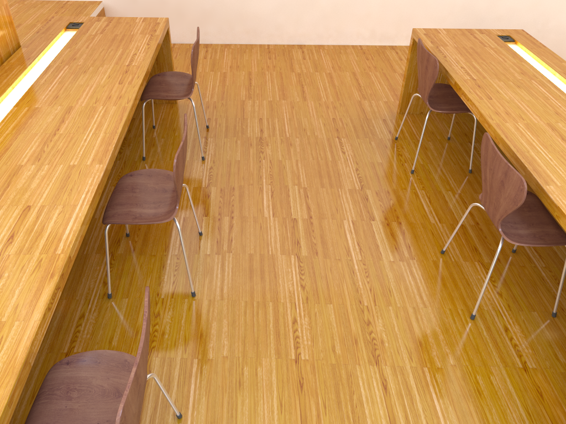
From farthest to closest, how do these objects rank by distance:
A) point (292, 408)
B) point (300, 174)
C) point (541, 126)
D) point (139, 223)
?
point (300, 174) > point (541, 126) > point (139, 223) > point (292, 408)

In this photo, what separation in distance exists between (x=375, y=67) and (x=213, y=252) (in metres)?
2.68

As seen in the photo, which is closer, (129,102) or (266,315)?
(266,315)

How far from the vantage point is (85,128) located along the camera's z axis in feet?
6.79

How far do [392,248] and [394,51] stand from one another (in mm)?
2832

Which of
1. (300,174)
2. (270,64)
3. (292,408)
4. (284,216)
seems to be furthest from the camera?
(270,64)

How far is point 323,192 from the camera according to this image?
2.79m

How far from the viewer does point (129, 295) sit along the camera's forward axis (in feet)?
7.03

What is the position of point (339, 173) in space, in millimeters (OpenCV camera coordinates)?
(338, -235, 2951)

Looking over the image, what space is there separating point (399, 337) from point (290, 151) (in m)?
1.51

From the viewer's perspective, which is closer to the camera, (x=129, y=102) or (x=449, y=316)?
(x=449, y=316)

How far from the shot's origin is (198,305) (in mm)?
2106

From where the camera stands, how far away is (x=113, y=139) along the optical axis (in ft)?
6.56

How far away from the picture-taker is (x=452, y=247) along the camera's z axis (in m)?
2.45

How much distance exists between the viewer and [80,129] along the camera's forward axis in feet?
6.76

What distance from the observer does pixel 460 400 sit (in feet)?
5.86

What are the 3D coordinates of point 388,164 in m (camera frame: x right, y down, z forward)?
(0.66, -0.30, 3.05)

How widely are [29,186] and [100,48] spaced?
1.38 meters

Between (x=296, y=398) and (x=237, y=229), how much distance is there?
0.98m

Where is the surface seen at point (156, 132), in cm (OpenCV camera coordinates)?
(-85, -53, 328)

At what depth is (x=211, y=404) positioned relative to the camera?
5.73 feet

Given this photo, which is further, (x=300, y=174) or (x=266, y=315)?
(x=300, y=174)

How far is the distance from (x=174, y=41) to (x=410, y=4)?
2228 mm
